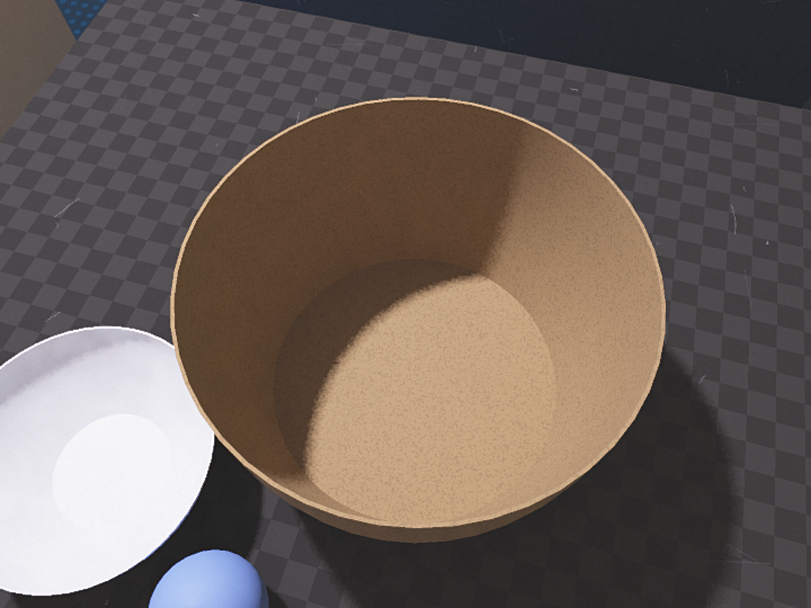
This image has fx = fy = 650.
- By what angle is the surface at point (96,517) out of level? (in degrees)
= 0
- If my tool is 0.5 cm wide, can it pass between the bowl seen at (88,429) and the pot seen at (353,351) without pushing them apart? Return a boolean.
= true
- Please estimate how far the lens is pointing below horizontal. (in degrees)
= 61
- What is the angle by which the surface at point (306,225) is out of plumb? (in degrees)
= 12
